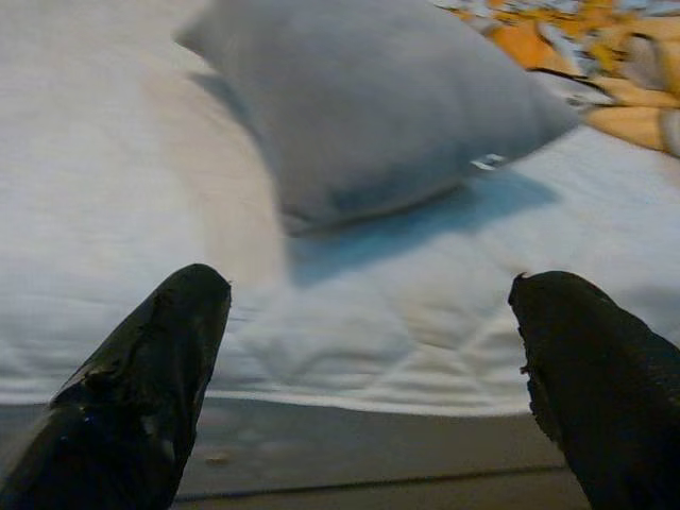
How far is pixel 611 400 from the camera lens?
2.70 inches

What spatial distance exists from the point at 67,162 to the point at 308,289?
0.279 m

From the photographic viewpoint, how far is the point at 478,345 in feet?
1.187

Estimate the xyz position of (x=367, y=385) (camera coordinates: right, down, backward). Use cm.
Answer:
(2.3, 11.0, -35.4)

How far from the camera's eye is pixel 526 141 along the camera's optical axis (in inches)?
13.74

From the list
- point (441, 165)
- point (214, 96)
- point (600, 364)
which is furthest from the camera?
point (214, 96)

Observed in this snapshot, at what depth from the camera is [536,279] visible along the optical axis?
0.097 m

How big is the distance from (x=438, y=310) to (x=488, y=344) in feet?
0.170

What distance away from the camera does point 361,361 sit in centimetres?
35.0

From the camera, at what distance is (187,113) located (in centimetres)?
50.7

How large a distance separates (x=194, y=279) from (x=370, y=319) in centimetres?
27.1

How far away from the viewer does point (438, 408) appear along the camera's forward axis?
359 mm

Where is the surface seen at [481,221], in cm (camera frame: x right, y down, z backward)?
(13.4, -2.8, -40.4)

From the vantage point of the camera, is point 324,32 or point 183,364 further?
point 324,32

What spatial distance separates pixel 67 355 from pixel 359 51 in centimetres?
32.0

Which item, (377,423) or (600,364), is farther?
(377,423)

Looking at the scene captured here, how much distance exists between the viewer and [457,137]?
319 mm

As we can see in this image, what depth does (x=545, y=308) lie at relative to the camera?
0.090 meters

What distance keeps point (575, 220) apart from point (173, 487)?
43.8 centimetres

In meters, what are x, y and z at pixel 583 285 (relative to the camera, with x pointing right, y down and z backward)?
(0.049, 0.007, -0.086)

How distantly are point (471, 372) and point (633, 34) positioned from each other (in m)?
0.571

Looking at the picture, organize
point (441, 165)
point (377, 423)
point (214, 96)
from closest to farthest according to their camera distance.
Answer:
point (441, 165)
point (377, 423)
point (214, 96)

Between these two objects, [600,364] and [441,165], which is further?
[441,165]
